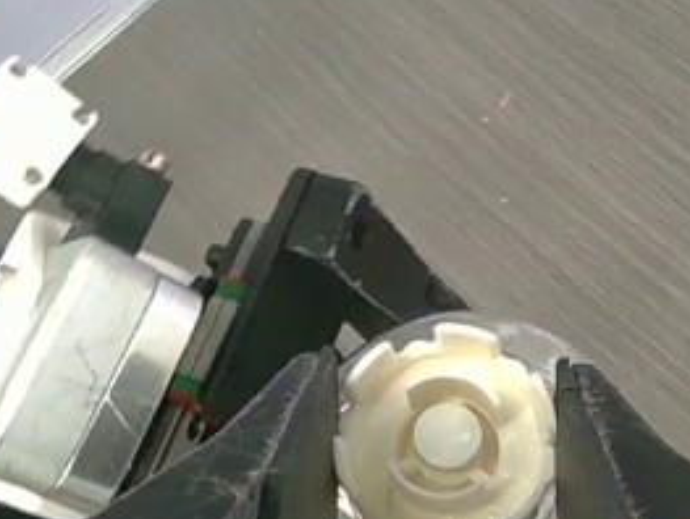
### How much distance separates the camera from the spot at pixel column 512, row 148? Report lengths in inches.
23.7

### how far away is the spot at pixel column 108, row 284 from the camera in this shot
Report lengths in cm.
17.6

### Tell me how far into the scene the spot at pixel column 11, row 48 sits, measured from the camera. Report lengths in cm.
77.3

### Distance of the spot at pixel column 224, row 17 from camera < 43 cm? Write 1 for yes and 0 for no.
0

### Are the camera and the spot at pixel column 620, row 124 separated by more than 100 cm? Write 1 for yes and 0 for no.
0

